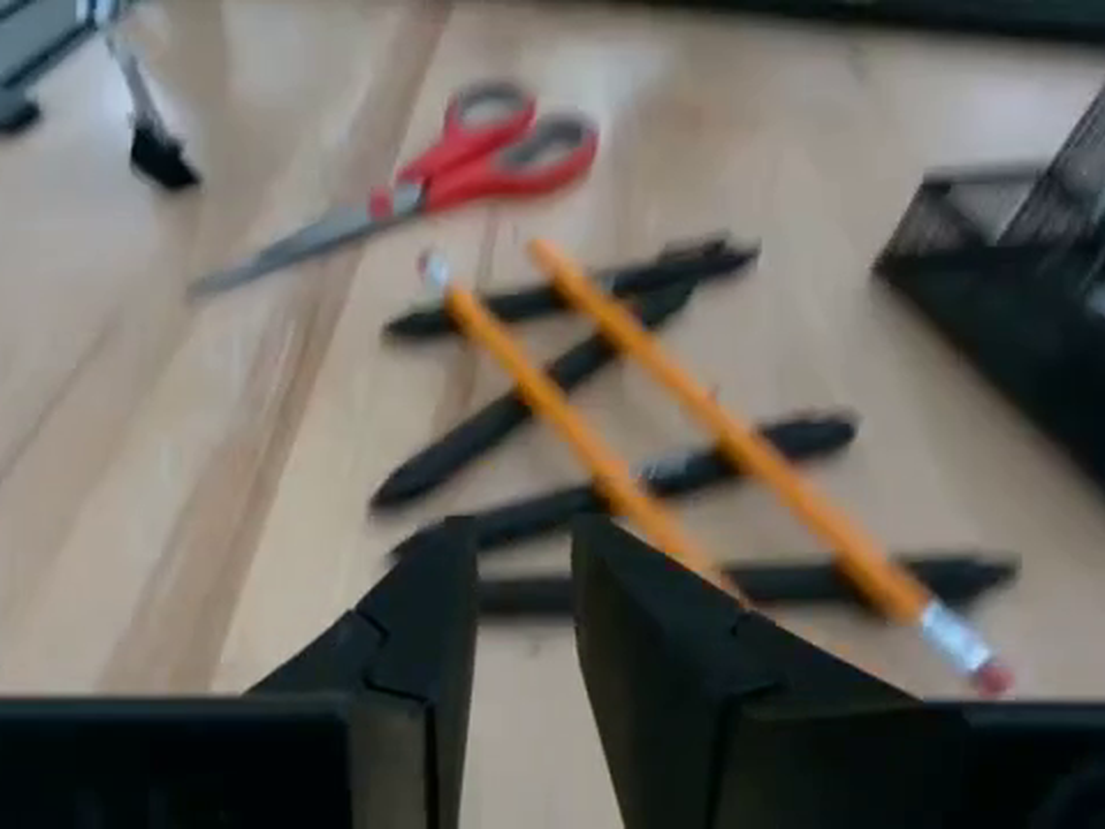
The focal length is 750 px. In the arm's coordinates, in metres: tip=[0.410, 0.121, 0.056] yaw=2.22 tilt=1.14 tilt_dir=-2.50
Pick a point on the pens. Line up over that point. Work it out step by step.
Pens: at (694, 473)
Where the gripper would land: (494, 729)
Error right in the picture ≈ 0.056 m
Error up in the picture ≈ 0.065 m
Picture right, in the arm's axes = (cos(yaw), sin(yaw)) = (cos(2.22), sin(2.22)) = (-0.605, 0.797)
Picture up, in the arm's axes = (-sin(yaw), cos(yaw)) = (-0.797, -0.605)
Move = error right · picture right + error up · picture up = 0.056 · (-0.605, 0.797) + 0.065 · (-0.797, -0.605) = (-0.086, 0.005) m
Goal = tip + move = (0.410, 0.121) + (-0.086, 0.005) = (0.324, 0.126) m
Distance to move = √((-0.086)² + 0.005²) = 0.086 m
Lined up already (within 0.02 m)? 0.086 ≥ 0.02, so no
